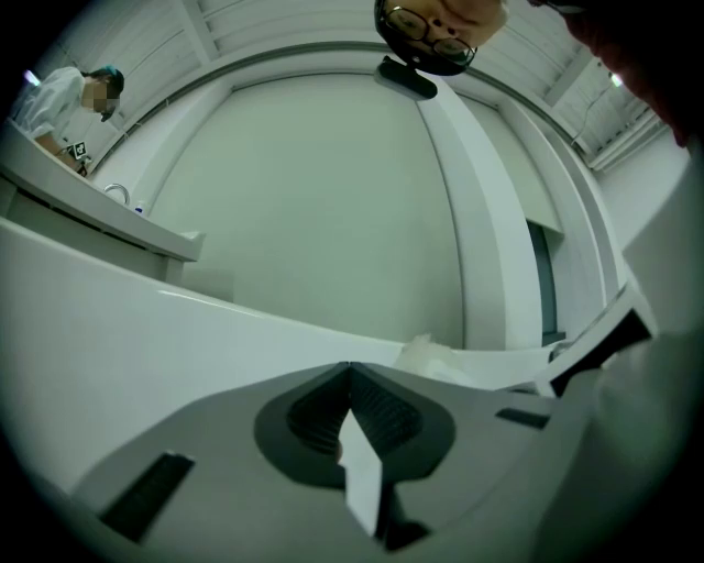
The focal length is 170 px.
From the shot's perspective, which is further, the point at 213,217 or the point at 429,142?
the point at 429,142

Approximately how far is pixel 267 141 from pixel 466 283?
1081mm

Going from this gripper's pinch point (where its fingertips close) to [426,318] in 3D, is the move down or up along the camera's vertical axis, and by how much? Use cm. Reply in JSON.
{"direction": "down", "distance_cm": 6.8}

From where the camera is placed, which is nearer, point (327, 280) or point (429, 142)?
point (327, 280)

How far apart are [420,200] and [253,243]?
646 millimetres

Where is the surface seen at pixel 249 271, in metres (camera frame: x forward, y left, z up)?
(0.487, 0.335, 0.037)

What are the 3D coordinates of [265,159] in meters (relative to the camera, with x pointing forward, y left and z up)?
(0.576, 0.378, 0.533)

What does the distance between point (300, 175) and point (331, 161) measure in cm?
14.7

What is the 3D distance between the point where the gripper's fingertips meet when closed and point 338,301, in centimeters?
39.5

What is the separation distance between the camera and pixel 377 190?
1.939ft

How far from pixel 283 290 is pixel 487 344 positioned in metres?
0.681

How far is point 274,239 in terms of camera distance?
1.689 feet

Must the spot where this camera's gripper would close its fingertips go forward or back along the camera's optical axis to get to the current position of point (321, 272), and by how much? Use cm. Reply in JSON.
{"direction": "forward", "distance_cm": 40.3}

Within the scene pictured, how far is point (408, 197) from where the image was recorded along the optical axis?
0.598 metres

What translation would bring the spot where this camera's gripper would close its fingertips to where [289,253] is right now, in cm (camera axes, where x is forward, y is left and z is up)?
(40.2, 21.1, 14.7)

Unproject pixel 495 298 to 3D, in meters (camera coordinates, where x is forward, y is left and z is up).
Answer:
(0.427, -0.450, -0.051)

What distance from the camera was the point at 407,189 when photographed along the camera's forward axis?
0.605 meters

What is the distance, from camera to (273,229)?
52.1 cm

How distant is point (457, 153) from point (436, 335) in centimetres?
80.1

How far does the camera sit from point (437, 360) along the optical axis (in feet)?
0.570

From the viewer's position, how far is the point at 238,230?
0.507 meters

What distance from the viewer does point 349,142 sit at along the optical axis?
24.89 inches

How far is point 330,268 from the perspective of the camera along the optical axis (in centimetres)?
51.8

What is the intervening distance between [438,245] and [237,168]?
2.976ft
